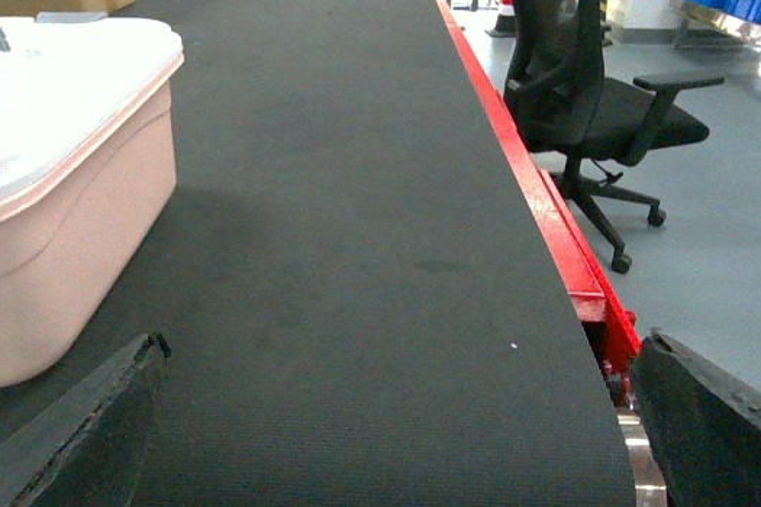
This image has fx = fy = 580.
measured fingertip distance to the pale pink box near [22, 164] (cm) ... 26.7
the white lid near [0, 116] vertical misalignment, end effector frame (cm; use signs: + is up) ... -4.5
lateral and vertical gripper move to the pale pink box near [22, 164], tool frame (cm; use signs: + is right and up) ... [-17.6, -5.3]
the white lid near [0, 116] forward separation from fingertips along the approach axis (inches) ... 9.5
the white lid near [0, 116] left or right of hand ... left
